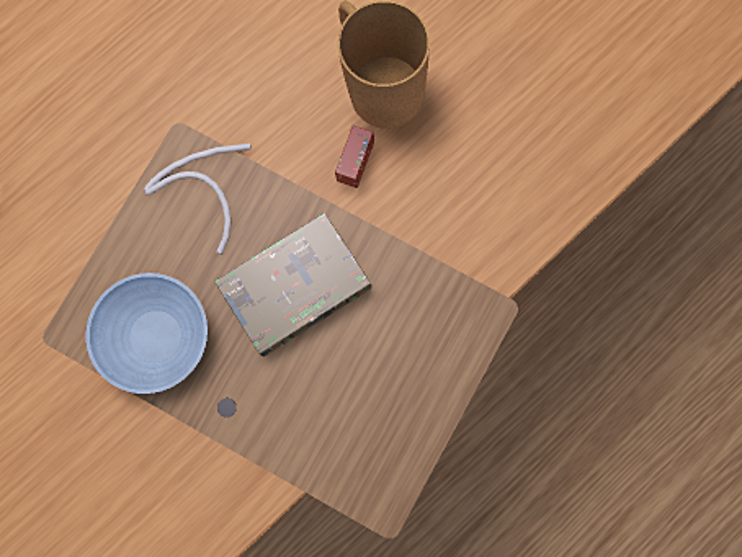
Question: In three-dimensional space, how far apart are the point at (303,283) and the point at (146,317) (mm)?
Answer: Around 168 mm.

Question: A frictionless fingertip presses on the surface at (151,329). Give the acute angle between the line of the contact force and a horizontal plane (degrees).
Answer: Around 90 deg.

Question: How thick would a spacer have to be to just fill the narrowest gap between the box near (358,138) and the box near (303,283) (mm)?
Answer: Around 42 mm.

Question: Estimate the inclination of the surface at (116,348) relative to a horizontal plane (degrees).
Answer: Around 36 deg.

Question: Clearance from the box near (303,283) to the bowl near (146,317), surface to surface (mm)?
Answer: Around 22 mm.

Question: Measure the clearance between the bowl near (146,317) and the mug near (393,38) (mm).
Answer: Around 251 mm.

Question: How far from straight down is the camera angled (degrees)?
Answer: Around 12 deg.

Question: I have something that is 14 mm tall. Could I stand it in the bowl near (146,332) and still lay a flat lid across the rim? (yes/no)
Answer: Yes.

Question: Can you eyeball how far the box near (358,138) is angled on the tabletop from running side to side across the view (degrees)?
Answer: Around 70 deg.

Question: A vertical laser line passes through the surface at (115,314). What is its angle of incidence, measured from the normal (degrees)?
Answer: Around 39 deg.

